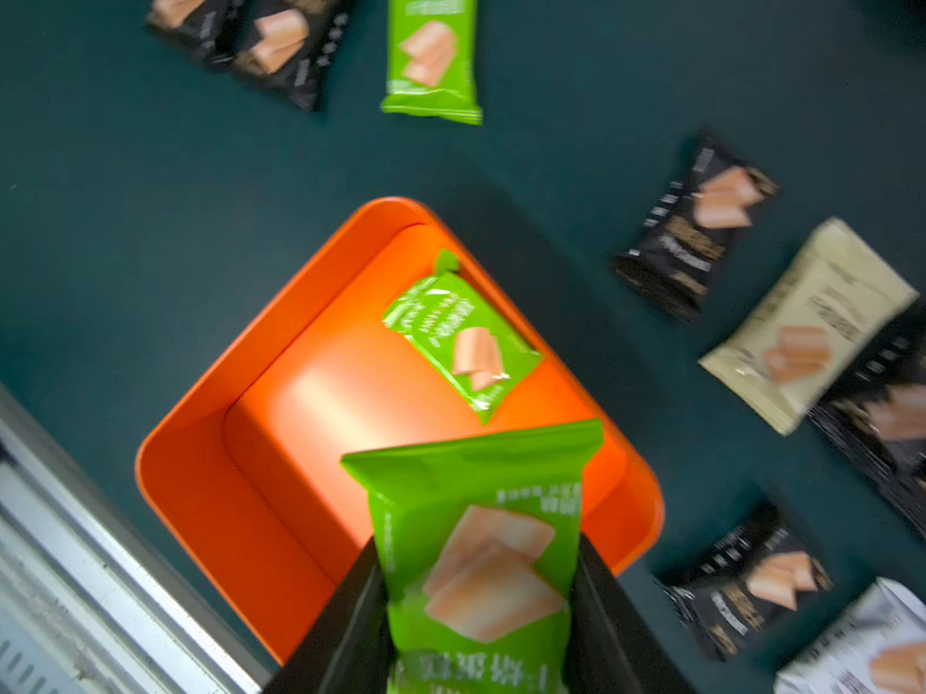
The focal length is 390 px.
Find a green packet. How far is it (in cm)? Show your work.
Pixel: (443, 316)
Opposite edges: (415, 284), (514, 386)
Size in the image = √((514 − 415)² + (386 − 284)²) = 142 px
True size ≈ 7.6 cm
Depth = focal length × true size ÷ size in the image = 390 × 7.6 ÷ 142 = 20.9 cm
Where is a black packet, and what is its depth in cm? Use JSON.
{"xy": [694, 225], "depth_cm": 20.5}
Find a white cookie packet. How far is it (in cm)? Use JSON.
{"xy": [887, 649], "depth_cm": 20.1}
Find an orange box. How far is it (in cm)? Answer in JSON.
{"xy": [320, 386], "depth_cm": 23.8}
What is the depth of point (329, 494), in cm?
24.0
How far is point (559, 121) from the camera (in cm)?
22.3
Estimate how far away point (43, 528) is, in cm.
25.6
